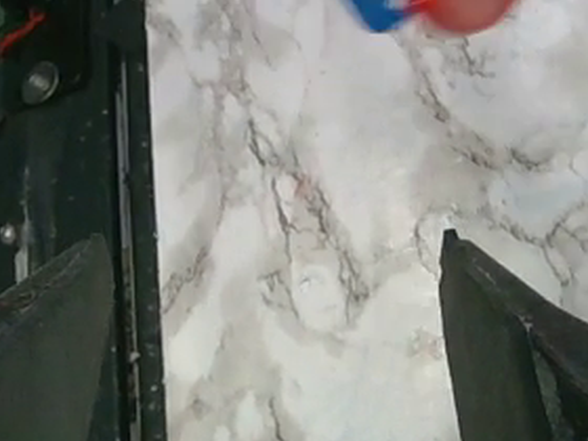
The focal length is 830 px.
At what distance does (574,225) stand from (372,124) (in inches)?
4.48

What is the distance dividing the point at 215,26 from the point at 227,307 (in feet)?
0.565

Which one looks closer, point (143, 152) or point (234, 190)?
point (234, 190)

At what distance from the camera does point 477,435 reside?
0.121m

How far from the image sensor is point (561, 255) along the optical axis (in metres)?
0.354

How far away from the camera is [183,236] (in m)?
0.453

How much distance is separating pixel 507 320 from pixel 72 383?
64 mm

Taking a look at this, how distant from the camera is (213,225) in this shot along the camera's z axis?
446 millimetres

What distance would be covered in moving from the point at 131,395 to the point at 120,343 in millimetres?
30

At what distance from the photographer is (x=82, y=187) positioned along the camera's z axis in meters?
0.501

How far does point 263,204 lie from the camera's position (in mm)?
435

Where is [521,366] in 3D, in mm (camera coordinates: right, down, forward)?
(26, 16, 95)

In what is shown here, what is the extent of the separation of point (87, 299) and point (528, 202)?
0.894 feet

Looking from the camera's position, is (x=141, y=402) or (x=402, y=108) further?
(x=141, y=402)

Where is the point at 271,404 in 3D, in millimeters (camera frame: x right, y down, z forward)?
(-10, 86, 399)

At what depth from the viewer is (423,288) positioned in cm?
38.0

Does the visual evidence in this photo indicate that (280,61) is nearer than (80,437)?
No

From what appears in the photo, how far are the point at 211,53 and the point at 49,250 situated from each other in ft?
0.499

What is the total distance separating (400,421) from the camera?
0.367 m

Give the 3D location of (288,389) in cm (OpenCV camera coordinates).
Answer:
(-0.2, 7.9, 39.7)

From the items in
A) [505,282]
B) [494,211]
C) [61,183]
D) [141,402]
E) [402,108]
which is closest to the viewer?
[505,282]

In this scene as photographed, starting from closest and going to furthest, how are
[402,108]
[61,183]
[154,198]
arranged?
[402,108] < [154,198] < [61,183]

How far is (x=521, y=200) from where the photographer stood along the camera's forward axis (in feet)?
1.208
